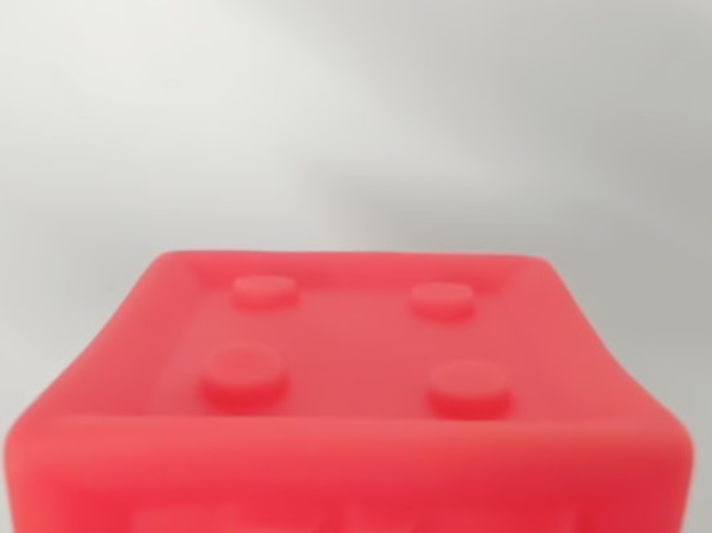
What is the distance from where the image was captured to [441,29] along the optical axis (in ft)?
0.589

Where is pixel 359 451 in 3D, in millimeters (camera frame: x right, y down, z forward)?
(0, 15, 67)

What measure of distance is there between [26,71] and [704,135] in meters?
0.153

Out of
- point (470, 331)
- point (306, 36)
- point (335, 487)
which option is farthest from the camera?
point (306, 36)

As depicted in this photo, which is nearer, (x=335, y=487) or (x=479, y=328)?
(x=335, y=487)

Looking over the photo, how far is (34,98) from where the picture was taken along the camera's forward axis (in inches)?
7.29

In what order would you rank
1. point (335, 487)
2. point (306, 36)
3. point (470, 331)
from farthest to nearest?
point (306, 36) > point (470, 331) > point (335, 487)

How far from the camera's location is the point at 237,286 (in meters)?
0.095

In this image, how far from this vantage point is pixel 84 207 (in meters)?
0.191

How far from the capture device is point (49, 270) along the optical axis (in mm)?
195

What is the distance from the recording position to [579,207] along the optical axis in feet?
0.621

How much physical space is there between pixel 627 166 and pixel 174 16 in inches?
4.22

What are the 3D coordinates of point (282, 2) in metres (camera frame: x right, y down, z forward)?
(-0.016, -0.058, 0.179)

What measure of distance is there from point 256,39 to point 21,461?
0.434ft

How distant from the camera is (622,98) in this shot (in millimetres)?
183

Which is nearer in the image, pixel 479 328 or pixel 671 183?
pixel 479 328

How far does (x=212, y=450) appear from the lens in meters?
0.067

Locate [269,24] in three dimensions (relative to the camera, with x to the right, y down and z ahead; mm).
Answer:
(-19, -53, 180)

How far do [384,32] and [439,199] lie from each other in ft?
0.129

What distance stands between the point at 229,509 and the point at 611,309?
0.147 m

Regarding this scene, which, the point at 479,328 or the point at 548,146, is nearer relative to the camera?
the point at 479,328

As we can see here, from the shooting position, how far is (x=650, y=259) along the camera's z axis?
19.2cm
